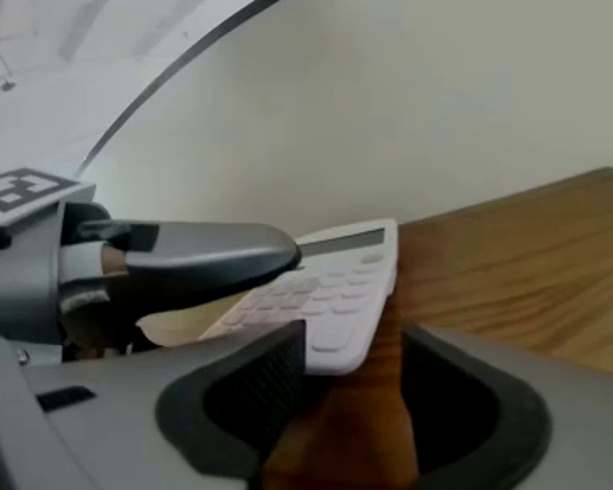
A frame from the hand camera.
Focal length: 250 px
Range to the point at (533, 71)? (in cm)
12.5 centimetres from the camera.

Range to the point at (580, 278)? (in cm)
10.2 centimetres from the camera.

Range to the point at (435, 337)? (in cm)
8.2 centimetres from the camera.

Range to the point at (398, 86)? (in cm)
17.6 centimetres from the camera.

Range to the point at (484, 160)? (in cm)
18.3 centimetres from the camera.

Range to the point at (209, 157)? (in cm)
28.4 centimetres from the camera.

